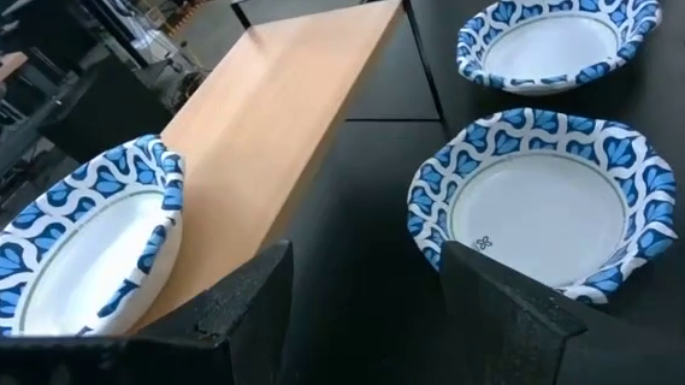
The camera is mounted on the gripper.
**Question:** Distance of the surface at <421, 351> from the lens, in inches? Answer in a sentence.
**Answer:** The camera is 12 inches from the surface at <421, 351>.

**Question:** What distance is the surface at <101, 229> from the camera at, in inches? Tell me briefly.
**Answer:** 11 inches from the camera.

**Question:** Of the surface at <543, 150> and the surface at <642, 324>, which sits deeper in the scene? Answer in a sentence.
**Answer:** The surface at <543, 150> is more distant.

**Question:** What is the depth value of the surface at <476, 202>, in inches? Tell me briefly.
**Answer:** 14 inches or so.

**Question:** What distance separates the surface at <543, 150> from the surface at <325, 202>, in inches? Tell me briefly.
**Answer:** Roughly 9 inches in a straight line.

